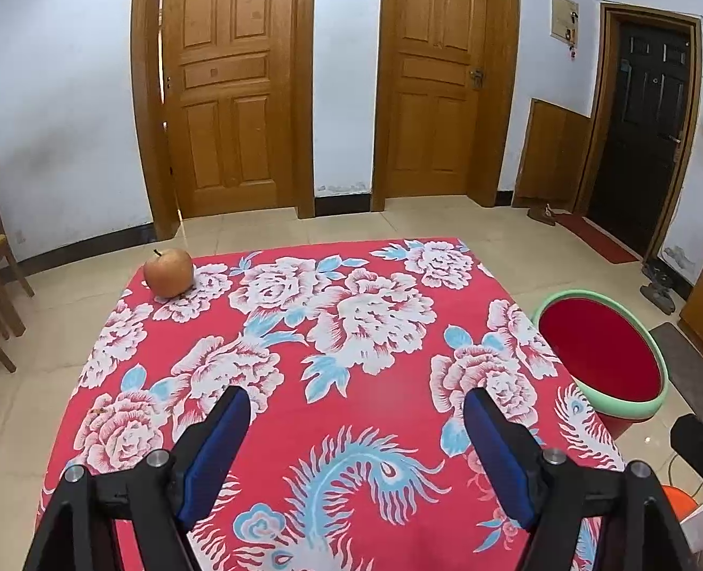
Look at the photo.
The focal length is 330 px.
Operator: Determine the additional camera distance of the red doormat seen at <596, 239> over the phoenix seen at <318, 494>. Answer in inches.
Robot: 69.9
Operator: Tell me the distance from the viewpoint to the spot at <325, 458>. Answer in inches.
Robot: 9.1
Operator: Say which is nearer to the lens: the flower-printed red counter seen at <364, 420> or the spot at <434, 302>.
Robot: flower-printed red counter seen at <364, 420>
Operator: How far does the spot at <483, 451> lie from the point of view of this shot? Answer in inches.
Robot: 3.5
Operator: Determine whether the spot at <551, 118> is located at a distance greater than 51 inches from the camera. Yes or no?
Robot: yes
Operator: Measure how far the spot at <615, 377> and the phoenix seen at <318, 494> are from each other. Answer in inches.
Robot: 20.6
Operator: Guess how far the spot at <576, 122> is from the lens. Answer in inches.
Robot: 75.6
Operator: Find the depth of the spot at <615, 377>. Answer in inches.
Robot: 16.2
